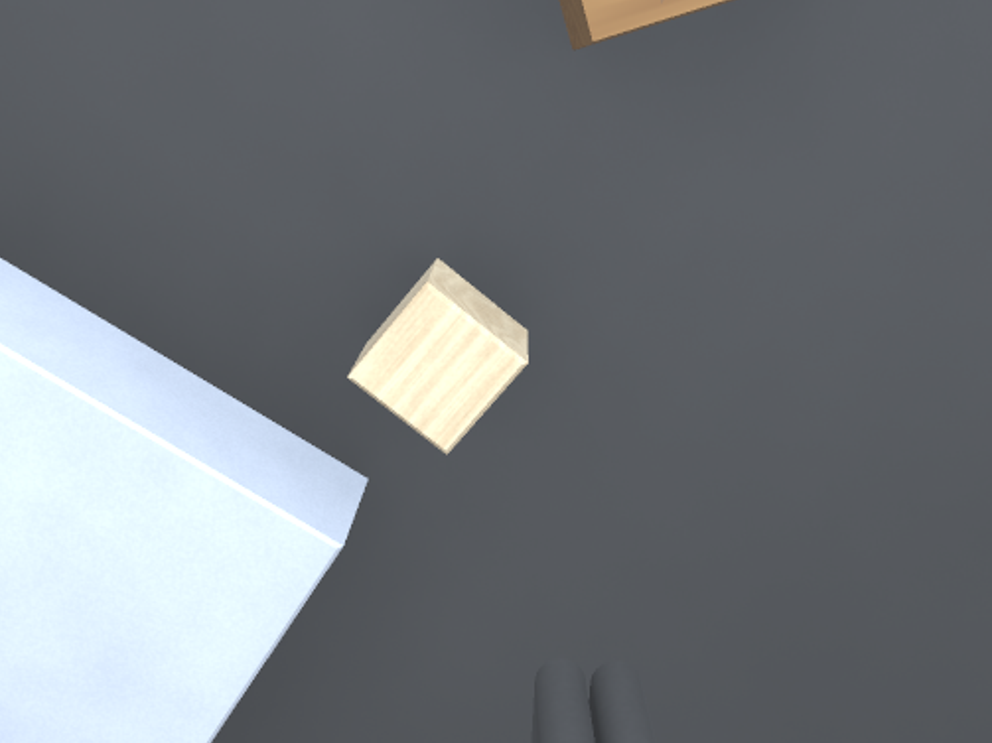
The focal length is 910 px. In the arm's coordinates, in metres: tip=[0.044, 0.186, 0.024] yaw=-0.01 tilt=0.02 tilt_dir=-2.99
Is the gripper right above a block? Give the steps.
Block: at (442, 357)
Where the gripper would land: (555, 441)
Offset right in the picture ≈ -0.022 m
Offset up in the picture ≈ 0.026 m
Picture right, in the arm's axes = (cos(yaw), sin(yaw)) = (cos(-0.01), sin(-0.01)) = (1.000, -0.010)
Picture up, in the arm's axes = (-sin(yaw), cos(yaw)) = (0.010, 1.000)
Move = offset right × picture right + offset up × picture up = -0.022 × (1.000, -0.010) + 0.026 × (0.010, 1.000) = (-0.022, 0.026) m
New position = tip + move = (0.044, 0.186) + (-0.022, 0.026) = (0.022, 0.212) m
Distance to move = √((-0.022)² + 0.026²) = 0.034 m
Lined up (within 0.02 m)? 0.034 ≥ 0.02, so no
